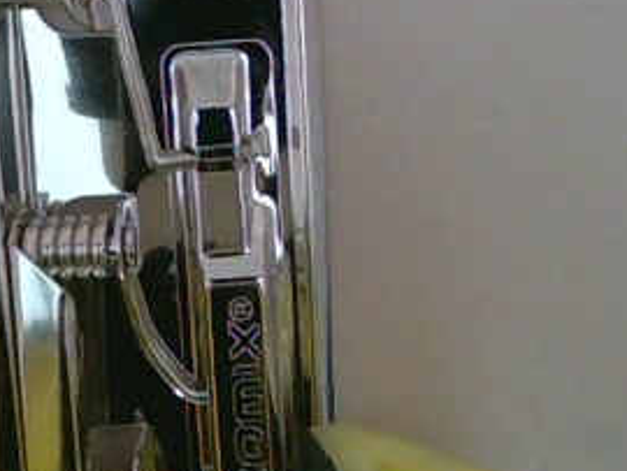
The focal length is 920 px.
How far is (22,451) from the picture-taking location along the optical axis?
0.280ft

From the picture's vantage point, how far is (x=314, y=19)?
0.297ft

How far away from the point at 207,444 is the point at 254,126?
31 mm

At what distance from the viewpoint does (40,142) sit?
8.6 cm

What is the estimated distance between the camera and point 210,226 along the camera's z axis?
0.089 m

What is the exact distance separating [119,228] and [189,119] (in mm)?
13

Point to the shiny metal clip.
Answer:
(147, 274)

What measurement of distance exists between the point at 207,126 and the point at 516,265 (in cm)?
3.6

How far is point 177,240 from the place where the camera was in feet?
0.292

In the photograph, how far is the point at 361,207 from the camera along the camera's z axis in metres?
0.097

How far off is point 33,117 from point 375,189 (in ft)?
0.117

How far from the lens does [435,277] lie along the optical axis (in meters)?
0.100

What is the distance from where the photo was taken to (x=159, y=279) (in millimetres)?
89

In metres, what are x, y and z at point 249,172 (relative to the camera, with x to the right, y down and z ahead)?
(-0.006, -0.006, 0.090)

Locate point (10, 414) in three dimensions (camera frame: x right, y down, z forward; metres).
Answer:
(-0.028, 0.017, 0.085)
